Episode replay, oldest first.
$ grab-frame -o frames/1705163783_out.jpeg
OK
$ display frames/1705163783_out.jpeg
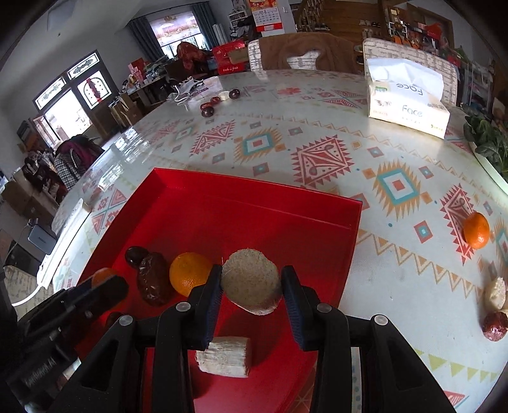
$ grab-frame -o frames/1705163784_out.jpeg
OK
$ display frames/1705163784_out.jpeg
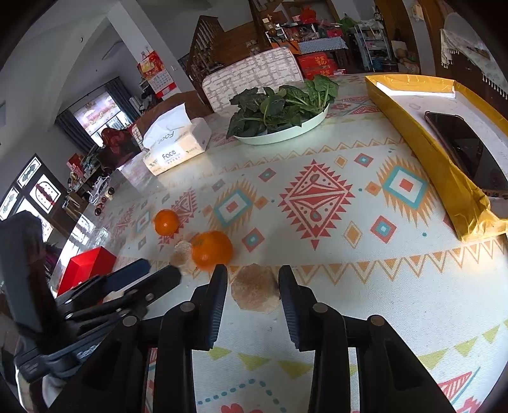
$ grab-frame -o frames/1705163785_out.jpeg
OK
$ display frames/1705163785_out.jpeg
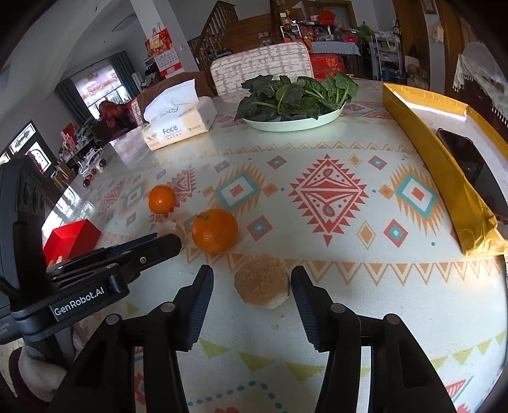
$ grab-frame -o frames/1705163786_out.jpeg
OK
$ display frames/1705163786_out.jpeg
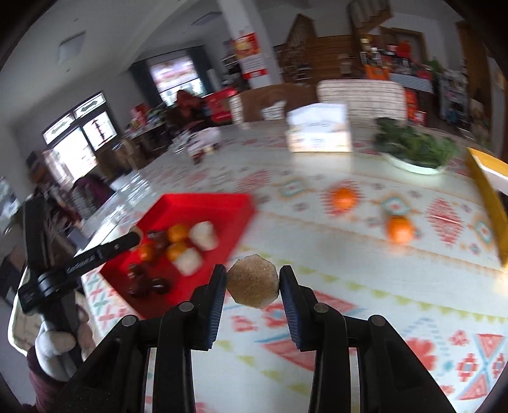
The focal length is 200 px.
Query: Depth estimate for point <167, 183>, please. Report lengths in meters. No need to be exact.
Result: Looks like 0.55 meters.
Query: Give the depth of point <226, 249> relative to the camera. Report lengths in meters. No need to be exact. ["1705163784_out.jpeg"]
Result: The depth is 0.16 meters.
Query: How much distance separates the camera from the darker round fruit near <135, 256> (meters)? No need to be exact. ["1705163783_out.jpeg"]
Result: Looks like 0.16 meters.
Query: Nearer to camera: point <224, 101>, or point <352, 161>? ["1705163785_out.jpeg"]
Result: The closer one is point <352, 161>.
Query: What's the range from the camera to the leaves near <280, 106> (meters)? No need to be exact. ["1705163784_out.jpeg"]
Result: It's roughly 0.22 meters from the lens.
